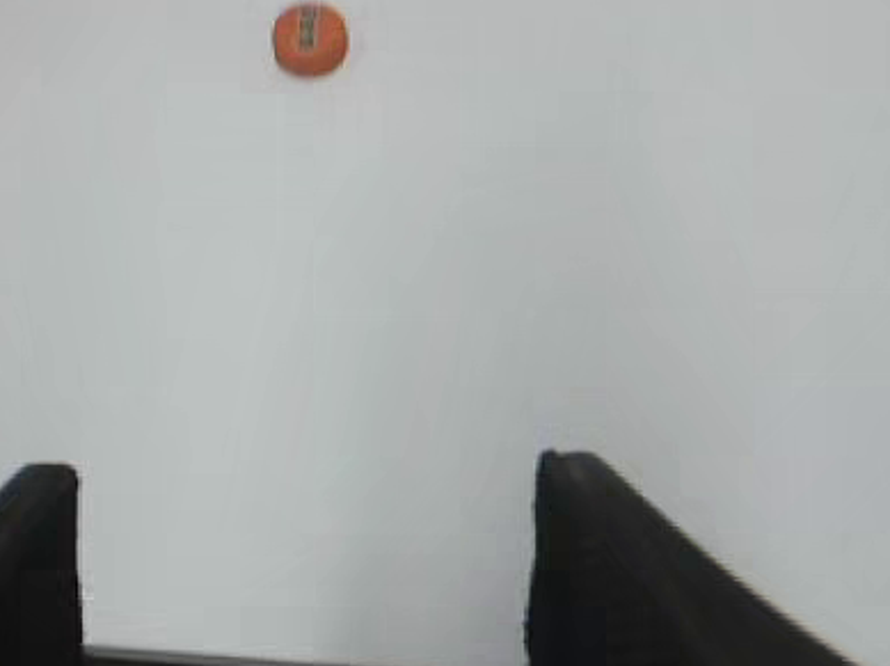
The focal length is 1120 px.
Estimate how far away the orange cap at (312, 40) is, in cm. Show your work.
Physical size ~ 2.6 cm
Edges: (275, 40), (348, 40)
Apparent size = 348 - 275 = 73 px
Distance from the camera = focal length * physical size / apparent size = 1120 * 2.6 / 73 = 39.9 cm
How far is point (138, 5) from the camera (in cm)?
42.2
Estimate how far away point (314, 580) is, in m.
0.322
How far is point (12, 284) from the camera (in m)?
0.373
